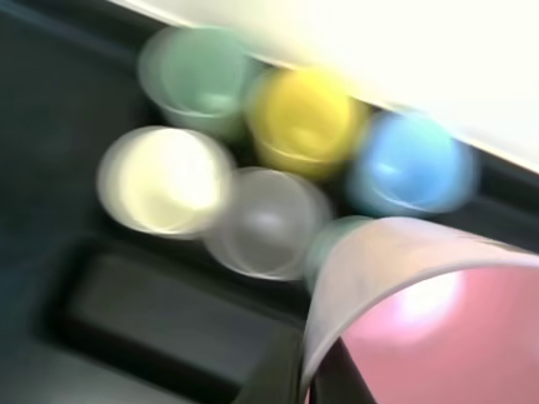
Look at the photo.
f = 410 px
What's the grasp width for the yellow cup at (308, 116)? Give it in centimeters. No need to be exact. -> Around 8 cm.
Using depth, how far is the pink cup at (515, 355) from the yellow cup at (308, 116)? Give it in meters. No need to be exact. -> Around 0.23 m.
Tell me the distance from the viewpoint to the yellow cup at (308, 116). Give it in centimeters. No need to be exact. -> Around 31 cm.
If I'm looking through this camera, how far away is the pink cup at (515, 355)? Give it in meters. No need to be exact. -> Around 0.12 m.
